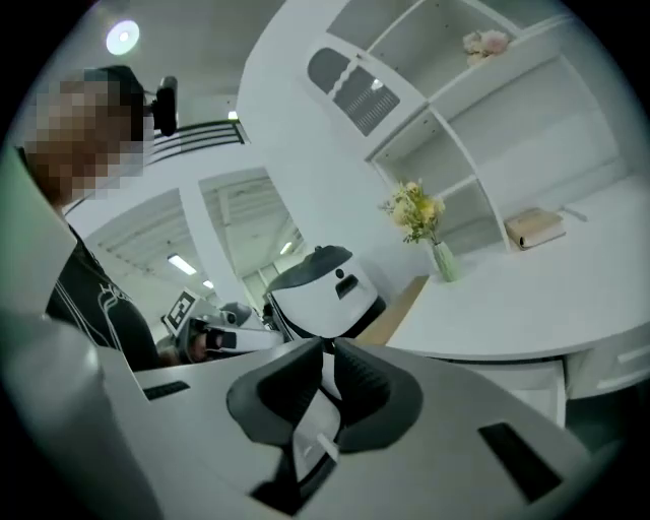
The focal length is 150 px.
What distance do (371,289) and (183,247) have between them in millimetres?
3309

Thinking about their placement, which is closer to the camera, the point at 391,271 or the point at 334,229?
the point at 391,271

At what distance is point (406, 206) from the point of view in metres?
0.365

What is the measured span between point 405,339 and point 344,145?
1093mm

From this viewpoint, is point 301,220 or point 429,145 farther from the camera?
point 301,220

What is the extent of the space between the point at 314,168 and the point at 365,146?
2.428 feet

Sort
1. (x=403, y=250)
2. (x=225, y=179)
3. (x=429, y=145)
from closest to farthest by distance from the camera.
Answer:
(x=429, y=145) → (x=403, y=250) → (x=225, y=179)

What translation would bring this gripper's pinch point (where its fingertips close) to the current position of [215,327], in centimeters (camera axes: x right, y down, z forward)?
(-13.5, 3.4, 5.7)

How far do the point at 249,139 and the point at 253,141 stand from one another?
0.606 ft

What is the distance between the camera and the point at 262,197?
2.621m

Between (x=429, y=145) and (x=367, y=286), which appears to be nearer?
(x=429, y=145)

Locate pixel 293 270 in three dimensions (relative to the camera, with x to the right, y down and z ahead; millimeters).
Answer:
(-178, 56, 814)

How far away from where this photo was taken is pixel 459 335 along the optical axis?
0.767 ft

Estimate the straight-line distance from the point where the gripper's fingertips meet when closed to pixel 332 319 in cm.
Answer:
69.1

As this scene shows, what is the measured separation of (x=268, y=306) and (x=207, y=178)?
1.533 meters

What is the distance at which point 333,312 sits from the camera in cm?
76.0

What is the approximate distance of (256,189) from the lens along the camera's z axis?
230.2 centimetres

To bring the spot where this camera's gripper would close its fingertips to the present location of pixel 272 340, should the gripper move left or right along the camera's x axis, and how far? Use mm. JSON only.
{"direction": "left", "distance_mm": 56}

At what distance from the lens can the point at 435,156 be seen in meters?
0.529

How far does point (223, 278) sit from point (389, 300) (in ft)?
4.613

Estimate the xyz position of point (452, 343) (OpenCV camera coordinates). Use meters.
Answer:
(0.250, 0.165, 0.229)

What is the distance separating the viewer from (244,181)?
1.698m

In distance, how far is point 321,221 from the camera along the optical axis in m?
1.357

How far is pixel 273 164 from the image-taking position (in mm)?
1533

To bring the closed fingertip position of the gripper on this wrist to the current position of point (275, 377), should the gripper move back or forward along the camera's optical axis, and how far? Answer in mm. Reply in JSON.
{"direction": "back", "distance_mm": 48}

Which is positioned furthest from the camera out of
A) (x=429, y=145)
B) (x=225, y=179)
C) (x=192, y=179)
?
(x=225, y=179)

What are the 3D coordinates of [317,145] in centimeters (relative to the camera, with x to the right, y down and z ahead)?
(-6.6, -88.5, 102.1)
